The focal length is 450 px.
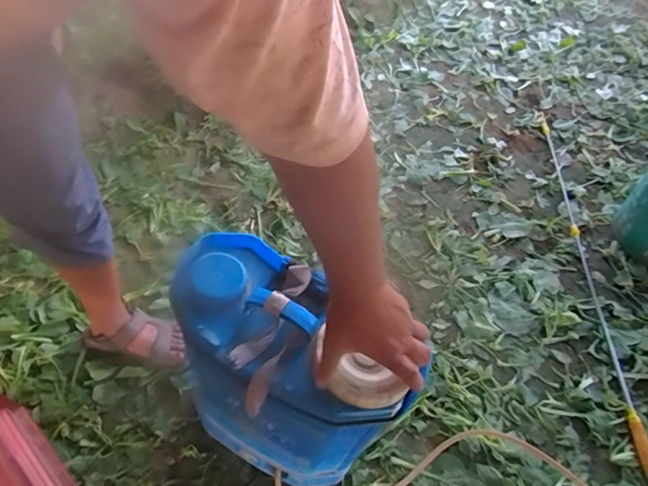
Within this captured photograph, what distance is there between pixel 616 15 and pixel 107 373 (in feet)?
8.134

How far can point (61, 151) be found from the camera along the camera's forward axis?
61.3 cm

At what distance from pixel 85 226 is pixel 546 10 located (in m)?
2.301

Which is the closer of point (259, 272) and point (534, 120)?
point (259, 272)

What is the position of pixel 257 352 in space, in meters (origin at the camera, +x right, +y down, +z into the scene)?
(-0.091, 0.148, 0.606)

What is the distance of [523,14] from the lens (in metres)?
2.165

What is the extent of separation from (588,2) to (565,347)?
1.877 meters

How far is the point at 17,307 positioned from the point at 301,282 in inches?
33.75

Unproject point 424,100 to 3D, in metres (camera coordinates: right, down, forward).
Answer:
(0.365, -0.528, 1.747)

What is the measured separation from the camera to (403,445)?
0.972 m

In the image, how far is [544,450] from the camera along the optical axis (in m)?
1.002

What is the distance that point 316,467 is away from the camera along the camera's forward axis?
0.775m

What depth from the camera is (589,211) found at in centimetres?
145.1

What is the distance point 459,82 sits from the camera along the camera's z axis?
1.825 m

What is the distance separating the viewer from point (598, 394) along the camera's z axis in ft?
3.537

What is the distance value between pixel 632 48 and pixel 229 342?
7.063 ft

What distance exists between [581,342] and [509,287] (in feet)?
0.660

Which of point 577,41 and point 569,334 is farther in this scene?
point 577,41

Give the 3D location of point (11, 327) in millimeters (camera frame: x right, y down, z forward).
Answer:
(-745, 201, 1013)

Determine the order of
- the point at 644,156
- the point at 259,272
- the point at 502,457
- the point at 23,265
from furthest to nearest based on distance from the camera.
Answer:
the point at 644,156 → the point at 23,265 → the point at 502,457 → the point at 259,272

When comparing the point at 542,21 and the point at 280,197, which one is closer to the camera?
the point at 280,197

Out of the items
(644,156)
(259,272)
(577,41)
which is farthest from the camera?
(577,41)

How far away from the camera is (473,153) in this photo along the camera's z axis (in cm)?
161.2
